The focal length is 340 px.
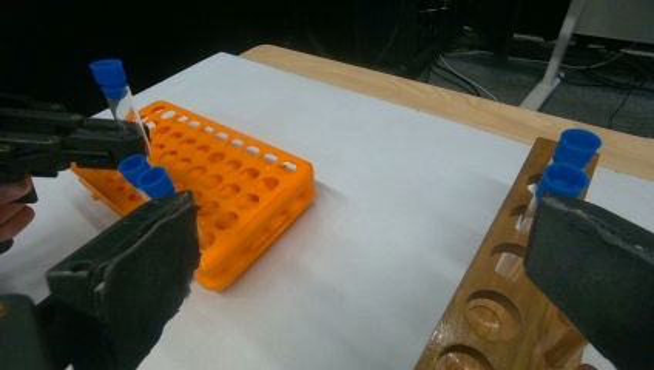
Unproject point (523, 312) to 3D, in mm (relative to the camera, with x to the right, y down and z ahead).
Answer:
(84, 54, 141)

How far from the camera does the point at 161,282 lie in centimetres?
6.8

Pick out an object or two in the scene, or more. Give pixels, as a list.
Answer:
- wooden rack (494, 307)

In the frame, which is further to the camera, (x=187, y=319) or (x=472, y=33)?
(x=472, y=33)

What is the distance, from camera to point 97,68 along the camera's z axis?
188 millimetres

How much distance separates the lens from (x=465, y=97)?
0.45 m

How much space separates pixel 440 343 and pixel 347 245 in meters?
0.15

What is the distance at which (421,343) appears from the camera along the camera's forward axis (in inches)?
8.58

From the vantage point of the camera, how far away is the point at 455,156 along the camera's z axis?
34.0 cm

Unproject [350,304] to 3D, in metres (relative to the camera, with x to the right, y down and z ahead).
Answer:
(0.018, 0.087, 0.242)

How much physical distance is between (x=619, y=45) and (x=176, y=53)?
1.99 metres

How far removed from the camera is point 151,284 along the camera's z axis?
2.57 inches

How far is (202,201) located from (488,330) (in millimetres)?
220

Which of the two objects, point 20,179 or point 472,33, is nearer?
point 20,179

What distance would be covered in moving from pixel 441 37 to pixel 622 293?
1.97 m

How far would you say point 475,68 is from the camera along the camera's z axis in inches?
68.00

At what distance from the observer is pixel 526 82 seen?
157.8 cm
